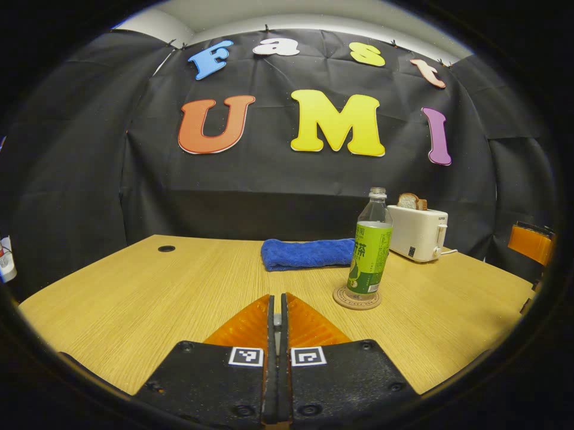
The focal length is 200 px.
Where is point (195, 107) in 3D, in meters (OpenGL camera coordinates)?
(-0.359, 0.498, -0.593)

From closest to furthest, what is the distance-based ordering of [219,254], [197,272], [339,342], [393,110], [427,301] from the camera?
[339,342] < [427,301] < [197,272] < [219,254] < [393,110]

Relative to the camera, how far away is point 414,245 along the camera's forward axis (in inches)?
16.91

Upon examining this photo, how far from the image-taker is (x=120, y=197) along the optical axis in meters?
0.561

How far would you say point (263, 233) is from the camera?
63.8cm

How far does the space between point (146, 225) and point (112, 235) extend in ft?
0.565

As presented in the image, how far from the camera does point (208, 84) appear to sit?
1.934 ft

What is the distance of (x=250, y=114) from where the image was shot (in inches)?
23.62

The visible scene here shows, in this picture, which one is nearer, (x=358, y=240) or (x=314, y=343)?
(x=314, y=343)

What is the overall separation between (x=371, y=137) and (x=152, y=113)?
0.900 m

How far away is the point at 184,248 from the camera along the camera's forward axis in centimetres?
50.4

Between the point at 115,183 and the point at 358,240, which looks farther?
the point at 115,183

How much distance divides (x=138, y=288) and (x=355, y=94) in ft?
3.091

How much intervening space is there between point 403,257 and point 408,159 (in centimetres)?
41.1

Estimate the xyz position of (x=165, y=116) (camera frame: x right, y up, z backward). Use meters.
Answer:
(-0.494, 0.474, -0.577)

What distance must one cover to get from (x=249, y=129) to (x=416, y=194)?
2.233 ft

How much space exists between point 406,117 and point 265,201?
27.48 inches

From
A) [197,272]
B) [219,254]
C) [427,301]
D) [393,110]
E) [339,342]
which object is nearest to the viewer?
[339,342]

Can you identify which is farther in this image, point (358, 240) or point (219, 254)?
point (219, 254)

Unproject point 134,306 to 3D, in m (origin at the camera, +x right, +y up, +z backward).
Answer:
(-0.233, -0.161, -0.191)

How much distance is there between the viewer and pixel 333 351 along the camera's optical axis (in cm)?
6.3

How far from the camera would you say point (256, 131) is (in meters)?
0.604

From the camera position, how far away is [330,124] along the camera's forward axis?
1.946ft
